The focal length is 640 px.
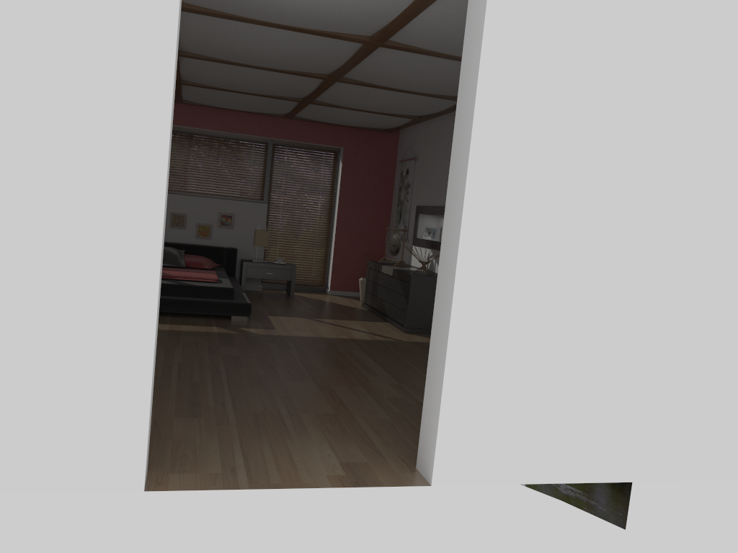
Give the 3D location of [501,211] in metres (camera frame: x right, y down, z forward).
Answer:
(0.57, -0.28, 2.76)

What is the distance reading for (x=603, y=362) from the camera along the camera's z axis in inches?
118

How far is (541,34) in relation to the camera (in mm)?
2713

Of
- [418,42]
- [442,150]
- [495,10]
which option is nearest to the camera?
[495,10]

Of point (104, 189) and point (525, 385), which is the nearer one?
point (104, 189)

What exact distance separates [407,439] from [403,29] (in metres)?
2.55

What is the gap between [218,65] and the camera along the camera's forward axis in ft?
18.8

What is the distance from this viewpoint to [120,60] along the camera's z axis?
229 cm

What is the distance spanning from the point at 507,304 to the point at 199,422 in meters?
1.70

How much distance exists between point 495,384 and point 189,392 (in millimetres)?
1928

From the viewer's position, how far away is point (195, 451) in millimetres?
2941

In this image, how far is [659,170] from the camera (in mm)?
2947

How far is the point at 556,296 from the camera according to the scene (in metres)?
2.88

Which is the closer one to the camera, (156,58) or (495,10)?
(156,58)

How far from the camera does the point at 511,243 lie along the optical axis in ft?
9.14

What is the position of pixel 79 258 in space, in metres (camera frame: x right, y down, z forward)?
(-1.06, -0.06, 2.33)

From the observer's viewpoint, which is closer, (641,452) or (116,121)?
(116,121)

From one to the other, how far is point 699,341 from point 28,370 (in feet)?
9.71

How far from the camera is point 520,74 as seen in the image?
271 cm

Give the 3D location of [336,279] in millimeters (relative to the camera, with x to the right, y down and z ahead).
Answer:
(-472, 47, 9191)

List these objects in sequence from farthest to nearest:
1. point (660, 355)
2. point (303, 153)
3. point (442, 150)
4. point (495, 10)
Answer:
point (303, 153), point (442, 150), point (660, 355), point (495, 10)

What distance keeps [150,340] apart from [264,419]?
1.21 meters

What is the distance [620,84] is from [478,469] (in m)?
1.84
